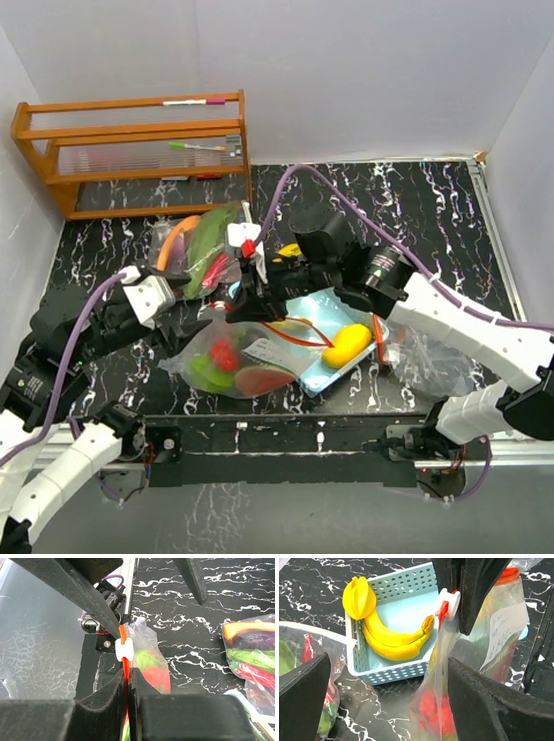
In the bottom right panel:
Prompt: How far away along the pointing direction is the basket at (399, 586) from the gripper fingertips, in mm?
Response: Roughly 333 mm ahead of the tips.

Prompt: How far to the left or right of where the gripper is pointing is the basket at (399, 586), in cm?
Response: 2.3 cm to the right, more or less.

